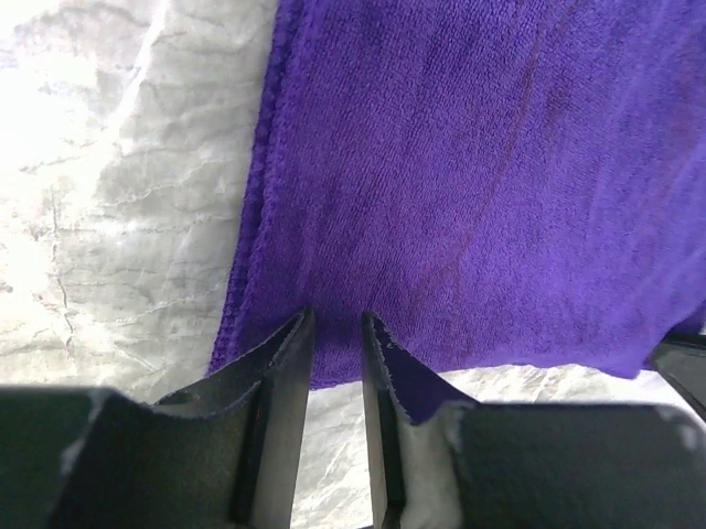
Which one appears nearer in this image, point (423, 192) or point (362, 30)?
point (362, 30)

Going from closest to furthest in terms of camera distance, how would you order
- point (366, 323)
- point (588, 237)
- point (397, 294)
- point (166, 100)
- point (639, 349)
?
point (166, 100)
point (366, 323)
point (397, 294)
point (588, 237)
point (639, 349)

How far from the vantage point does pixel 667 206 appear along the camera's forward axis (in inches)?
7.49

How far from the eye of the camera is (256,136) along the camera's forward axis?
11.2 cm

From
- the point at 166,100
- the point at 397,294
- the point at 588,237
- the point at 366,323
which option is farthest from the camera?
the point at 588,237

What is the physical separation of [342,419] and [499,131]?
0.437ft

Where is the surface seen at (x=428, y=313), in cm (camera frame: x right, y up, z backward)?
(3.0, -1.8, -16.6)

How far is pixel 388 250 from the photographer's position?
145mm

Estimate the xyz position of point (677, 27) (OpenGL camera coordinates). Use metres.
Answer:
(0.108, 0.079, -0.141)

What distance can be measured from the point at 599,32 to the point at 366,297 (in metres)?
0.111

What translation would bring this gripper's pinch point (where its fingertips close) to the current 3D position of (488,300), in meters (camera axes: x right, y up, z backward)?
(0.061, 0.004, -0.026)

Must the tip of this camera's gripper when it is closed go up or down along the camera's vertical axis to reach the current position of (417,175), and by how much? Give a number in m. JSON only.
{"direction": "up", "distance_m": 0.046}

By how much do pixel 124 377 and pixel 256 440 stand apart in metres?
0.082

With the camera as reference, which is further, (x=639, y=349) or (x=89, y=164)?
(x=639, y=349)

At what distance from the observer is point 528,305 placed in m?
0.186

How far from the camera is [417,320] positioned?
16.6 centimetres

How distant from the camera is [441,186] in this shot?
140mm

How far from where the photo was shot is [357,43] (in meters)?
0.109

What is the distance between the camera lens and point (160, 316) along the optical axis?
131 millimetres

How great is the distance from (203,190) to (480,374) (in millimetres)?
160

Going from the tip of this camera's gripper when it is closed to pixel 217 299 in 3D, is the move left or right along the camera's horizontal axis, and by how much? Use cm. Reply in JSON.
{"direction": "left", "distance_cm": 3.6}

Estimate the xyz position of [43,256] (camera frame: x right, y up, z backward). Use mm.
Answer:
(-79, 3, -110)

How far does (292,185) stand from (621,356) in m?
0.213

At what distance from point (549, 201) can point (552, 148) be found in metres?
0.021

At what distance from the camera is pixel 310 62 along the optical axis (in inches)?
4.19

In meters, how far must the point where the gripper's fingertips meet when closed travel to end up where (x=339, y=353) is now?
0.016

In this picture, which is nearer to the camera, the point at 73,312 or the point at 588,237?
the point at 73,312
